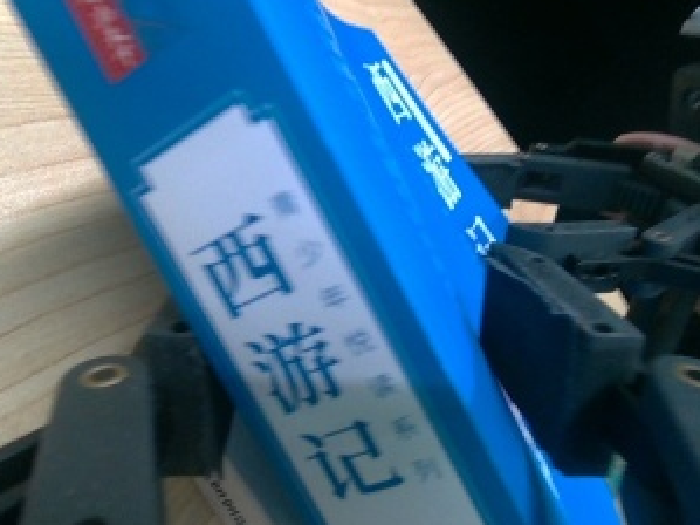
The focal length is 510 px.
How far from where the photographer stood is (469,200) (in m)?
0.190

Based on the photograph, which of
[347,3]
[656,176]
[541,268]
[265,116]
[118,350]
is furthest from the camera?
[347,3]

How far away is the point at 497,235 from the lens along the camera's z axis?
0.636ft

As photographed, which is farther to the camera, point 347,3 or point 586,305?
point 347,3

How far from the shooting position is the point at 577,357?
7.1 cm

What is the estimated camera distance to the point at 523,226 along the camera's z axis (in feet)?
0.536

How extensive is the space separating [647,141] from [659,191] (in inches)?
1.47

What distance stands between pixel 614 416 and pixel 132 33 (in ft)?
0.277

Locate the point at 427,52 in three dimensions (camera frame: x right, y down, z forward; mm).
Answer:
(62, -170, 414)

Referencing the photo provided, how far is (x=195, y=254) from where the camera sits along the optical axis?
2.60 inches

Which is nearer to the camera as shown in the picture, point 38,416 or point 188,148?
point 188,148

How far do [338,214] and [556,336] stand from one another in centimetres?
3.8

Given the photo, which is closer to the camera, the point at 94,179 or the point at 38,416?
the point at 38,416

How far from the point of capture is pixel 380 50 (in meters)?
0.199

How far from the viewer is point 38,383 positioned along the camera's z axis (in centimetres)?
10.1

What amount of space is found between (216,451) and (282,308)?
0.082 ft

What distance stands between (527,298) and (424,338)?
26 millimetres

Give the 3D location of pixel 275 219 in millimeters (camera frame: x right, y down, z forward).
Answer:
(-9, -5, 62)

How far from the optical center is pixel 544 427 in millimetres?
78

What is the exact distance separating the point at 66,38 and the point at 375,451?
0.251 ft

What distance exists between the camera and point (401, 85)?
0.642 feet

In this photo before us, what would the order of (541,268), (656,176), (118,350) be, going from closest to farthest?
(541,268)
(118,350)
(656,176)

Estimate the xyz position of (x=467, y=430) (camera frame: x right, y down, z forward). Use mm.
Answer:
(15, 21, 66)
